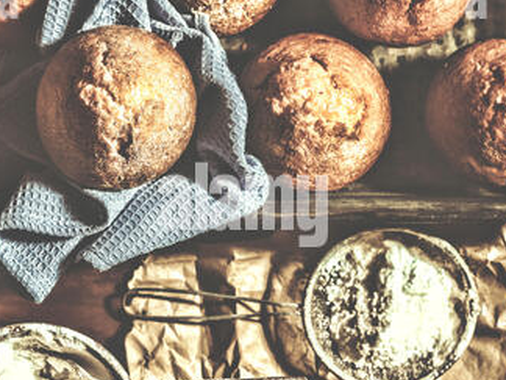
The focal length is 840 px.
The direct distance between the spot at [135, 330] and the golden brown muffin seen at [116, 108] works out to 13.3 centimetres.
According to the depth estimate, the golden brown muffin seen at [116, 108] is 36.1 centimetres from the camera.
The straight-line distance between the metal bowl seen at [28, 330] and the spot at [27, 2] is 16.1 centimetres.
